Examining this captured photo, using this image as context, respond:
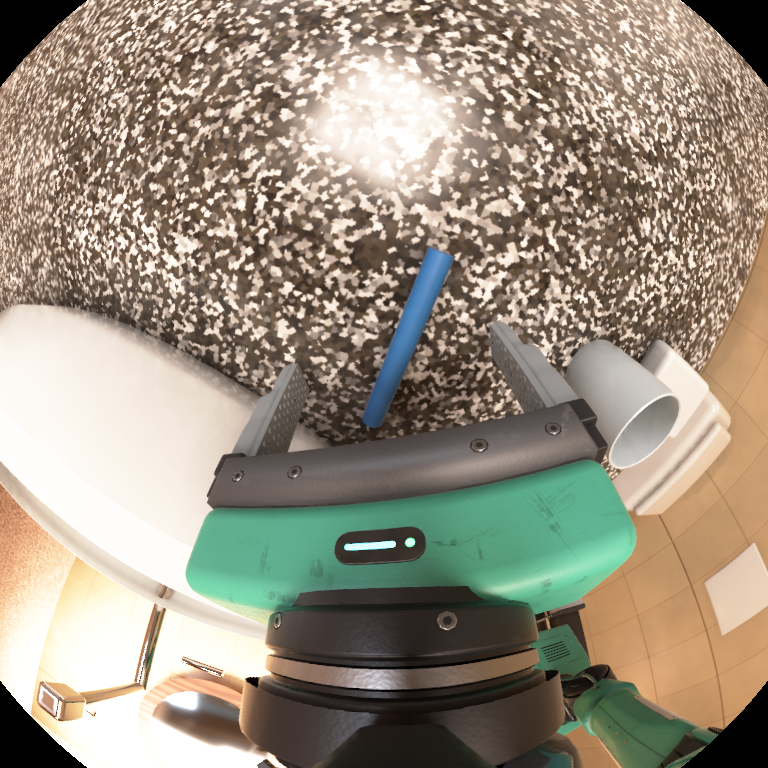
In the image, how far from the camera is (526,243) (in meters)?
0.150

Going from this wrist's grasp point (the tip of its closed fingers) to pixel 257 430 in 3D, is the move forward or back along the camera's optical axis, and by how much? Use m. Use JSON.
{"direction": "back", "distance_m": 0.046}

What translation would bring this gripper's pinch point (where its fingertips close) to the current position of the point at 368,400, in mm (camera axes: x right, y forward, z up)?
(-17, 49, -27)

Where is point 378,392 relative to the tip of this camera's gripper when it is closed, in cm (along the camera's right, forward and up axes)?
(-1.0, 3.4, -2.0)

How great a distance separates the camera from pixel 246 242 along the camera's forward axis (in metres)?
0.151

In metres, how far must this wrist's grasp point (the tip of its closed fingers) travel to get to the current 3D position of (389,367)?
0.022

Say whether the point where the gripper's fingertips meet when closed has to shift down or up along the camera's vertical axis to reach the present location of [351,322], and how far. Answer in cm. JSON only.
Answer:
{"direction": "up", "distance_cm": 2.4}

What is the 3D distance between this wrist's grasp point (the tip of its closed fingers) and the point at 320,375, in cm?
6.7

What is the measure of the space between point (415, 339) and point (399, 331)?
0.011 m

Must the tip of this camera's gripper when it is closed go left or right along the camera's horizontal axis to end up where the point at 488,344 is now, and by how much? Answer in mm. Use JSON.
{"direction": "right", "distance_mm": 66}

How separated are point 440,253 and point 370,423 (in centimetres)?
12.6

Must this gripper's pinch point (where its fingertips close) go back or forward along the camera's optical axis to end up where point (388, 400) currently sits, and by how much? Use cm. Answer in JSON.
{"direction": "forward", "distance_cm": 3.7}

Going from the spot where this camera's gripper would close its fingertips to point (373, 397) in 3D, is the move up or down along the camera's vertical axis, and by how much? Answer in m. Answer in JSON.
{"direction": "down", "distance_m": 0.024}

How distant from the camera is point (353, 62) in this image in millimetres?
89

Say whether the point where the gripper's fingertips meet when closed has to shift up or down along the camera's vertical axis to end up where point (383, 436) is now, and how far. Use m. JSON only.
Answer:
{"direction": "down", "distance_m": 0.058}

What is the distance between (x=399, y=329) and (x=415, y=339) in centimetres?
1.1

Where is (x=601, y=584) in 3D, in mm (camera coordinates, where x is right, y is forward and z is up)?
(1024, 873, -944)

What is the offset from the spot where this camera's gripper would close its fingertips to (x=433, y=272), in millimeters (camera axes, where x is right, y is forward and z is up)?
(21, -14, 46)

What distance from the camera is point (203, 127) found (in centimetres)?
10.4

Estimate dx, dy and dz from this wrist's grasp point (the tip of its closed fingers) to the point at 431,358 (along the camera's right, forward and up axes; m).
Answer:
(0.027, 0.034, 0.003)
